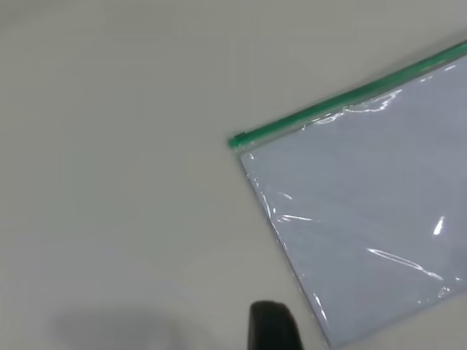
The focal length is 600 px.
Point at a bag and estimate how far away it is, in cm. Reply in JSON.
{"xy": [372, 219], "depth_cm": 61.9}
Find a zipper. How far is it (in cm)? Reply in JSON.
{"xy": [341, 100], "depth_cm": 64.1}
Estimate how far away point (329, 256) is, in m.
0.612
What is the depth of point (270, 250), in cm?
61.4
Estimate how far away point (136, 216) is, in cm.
61.8
